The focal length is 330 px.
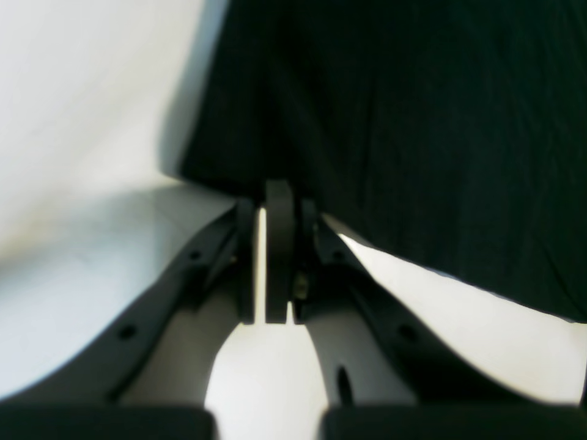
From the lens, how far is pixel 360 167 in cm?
15.4

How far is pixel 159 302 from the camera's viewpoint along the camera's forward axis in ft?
0.222

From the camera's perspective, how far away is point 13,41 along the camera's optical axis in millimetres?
80

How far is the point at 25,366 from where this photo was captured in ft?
0.265

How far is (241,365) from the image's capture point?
11.7cm

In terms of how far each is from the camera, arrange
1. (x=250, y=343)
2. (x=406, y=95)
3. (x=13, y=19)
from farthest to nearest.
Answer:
(x=406, y=95)
(x=250, y=343)
(x=13, y=19)

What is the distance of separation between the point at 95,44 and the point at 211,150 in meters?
0.043

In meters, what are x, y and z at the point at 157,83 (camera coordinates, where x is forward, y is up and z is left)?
(0.100, 0.042, 0.042)

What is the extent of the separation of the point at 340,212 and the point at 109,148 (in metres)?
0.091

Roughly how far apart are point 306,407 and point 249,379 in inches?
1.23

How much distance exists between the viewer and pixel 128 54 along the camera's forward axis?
0.095 meters

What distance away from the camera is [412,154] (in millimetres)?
174

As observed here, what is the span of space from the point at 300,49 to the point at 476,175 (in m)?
0.132

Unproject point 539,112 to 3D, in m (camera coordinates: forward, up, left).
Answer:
(0.236, 0.073, -0.167)

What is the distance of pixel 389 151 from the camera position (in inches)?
6.46

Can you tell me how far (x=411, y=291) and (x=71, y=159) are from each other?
161mm

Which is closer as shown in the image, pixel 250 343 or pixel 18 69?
pixel 18 69

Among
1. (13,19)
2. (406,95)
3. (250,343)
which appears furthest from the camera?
(406,95)

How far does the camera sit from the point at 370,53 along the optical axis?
0.506ft

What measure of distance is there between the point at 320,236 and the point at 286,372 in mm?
65

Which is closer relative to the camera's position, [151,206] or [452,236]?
[151,206]

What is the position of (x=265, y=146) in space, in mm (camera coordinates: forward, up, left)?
(119, 26, 10)

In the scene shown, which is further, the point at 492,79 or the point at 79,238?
the point at 492,79
